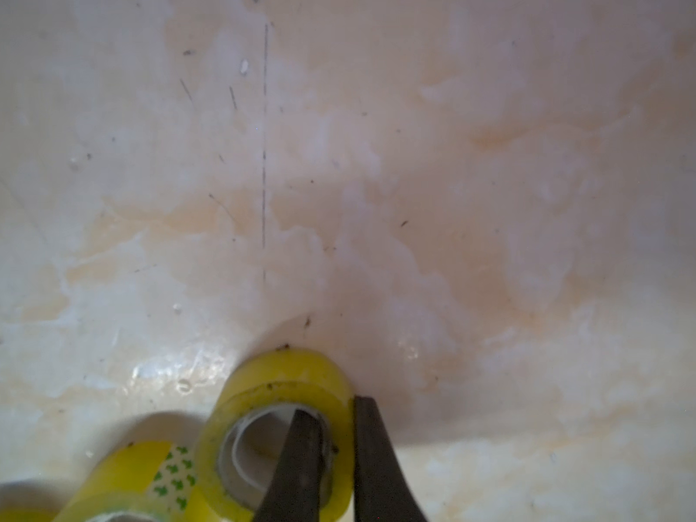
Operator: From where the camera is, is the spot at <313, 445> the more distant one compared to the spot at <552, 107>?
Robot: No.
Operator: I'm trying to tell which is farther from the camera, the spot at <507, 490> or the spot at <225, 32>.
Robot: The spot at <507, 490>.
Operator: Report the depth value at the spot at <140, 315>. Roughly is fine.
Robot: Approximately 89 mm.
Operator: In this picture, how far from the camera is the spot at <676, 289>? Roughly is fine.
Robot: Approximately 117 mm.
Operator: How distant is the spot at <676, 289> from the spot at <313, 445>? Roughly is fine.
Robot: Approximately 142 mm.
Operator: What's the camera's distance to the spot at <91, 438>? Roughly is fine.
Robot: Approximately 93 mm.
